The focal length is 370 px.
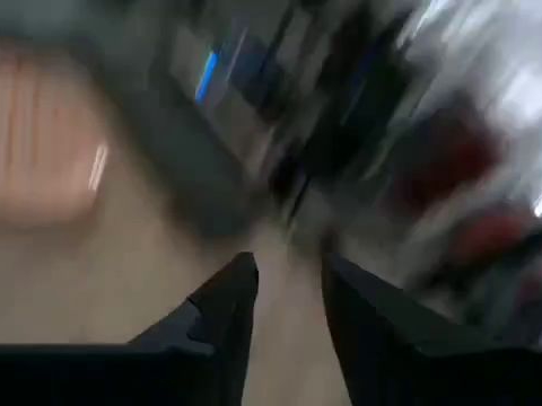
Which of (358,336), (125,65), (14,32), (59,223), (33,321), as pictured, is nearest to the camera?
(358,336)

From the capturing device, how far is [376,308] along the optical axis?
7.1 cm

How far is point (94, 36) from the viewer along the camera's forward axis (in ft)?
1.732

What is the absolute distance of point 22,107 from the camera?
0.375 metres

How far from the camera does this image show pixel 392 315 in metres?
0.068

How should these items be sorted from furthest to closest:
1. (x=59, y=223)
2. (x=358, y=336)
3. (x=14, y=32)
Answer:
1. (x=14, y=32)
2. (x=59, y=223)
3. (x=358, y=336)

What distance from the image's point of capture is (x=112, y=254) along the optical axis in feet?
1.208

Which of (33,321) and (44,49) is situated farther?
(44,49)

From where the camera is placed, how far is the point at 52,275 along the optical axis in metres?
0.312

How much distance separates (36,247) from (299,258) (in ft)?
1.372

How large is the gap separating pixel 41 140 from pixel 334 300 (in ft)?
1.290

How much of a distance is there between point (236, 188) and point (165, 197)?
0.159 meters

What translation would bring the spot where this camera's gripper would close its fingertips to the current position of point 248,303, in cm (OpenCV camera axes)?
(-1.0, 0.3, -2.6)

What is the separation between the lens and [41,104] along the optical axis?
15.60 inches

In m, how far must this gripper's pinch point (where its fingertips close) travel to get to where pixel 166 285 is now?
0.321

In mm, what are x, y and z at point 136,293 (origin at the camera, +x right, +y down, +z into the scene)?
(-138, 93, 366)

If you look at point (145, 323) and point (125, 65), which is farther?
point (125, 65)

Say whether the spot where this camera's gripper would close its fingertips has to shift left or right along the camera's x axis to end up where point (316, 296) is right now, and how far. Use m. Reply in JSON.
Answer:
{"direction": "right", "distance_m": 0.072}

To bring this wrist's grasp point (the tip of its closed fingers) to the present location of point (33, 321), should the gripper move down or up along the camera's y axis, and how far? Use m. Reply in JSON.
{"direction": "down", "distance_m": 0.076}

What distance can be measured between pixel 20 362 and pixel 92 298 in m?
0.336

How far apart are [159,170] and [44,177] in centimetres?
15.4

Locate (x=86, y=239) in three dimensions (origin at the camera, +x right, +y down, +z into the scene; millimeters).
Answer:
(-185, 37, 355)

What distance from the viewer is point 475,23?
56.53 inches

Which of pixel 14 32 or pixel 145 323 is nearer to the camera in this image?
pixel 145 323

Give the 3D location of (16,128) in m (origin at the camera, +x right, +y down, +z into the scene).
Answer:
(-0.260, -0.077, 0.358)

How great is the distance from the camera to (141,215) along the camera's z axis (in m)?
0.422

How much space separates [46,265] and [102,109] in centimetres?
23.5
